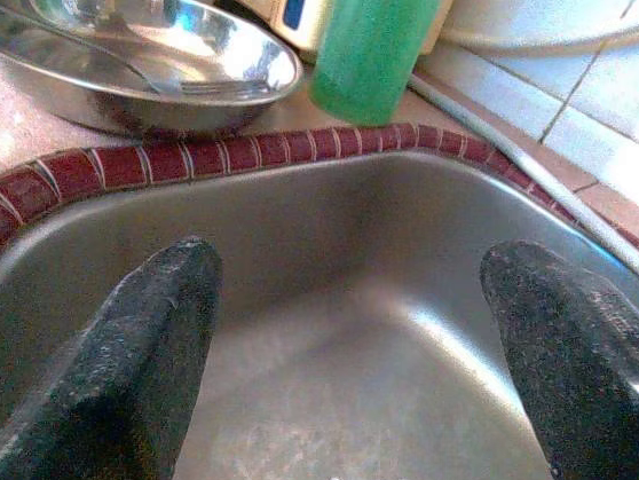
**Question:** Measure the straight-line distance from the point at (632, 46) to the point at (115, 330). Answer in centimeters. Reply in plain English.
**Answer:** In the real scene, the point at (632, 46) and the point at (115, 330) are separated by 39.8 cm, point to point.

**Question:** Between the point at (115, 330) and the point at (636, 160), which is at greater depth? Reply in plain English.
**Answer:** Of the two, the point at (115, 330) and the point at (636, 160), the farther is the point at (636, 160).

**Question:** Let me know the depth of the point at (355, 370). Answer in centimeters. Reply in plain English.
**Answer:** From the lens, the point at (355, 370) is about 34.7 cm away.

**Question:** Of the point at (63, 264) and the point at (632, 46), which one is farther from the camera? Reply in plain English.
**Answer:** Looking at the point at (632, 46) and the point at (63, 264), the one further back is the point at (632, 46).

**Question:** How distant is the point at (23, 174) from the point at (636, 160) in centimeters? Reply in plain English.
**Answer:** The point at (23, 174) lies at a distance from the point at (636, 160) of about 39.0 cm.

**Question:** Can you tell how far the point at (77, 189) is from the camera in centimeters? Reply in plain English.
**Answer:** The point at (77, 189) appears at a camera distance of 18.6 cm.

